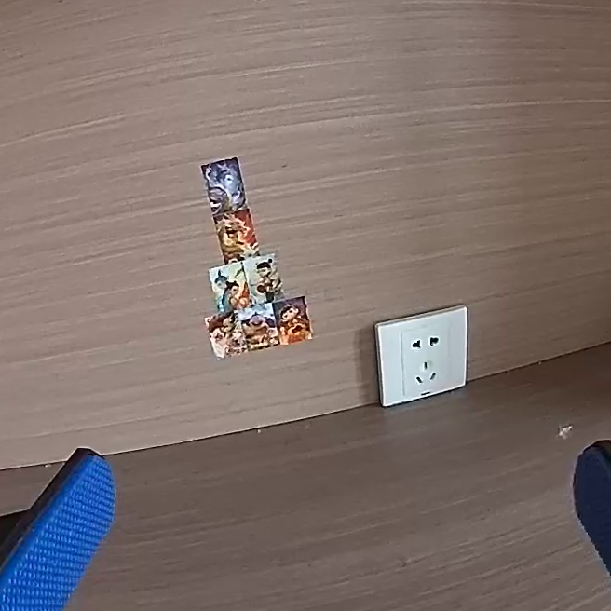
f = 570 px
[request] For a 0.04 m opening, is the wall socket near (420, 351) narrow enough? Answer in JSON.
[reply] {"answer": false}
